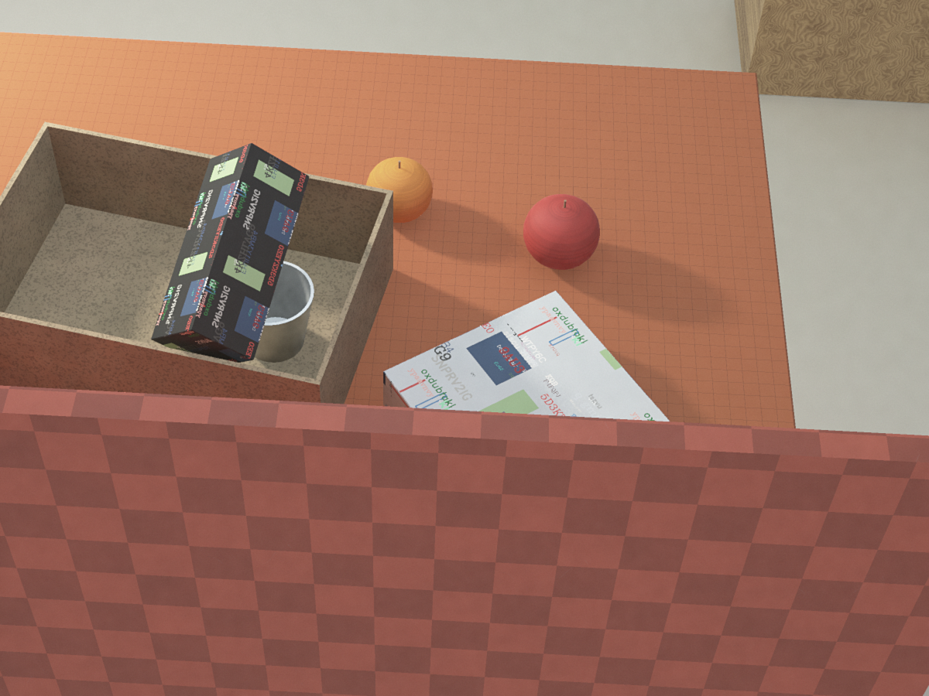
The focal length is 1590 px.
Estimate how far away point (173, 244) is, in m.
1.73
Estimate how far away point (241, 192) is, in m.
1.52
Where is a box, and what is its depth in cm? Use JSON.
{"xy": [231, 255], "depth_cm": 150.2}
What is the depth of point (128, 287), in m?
1.69
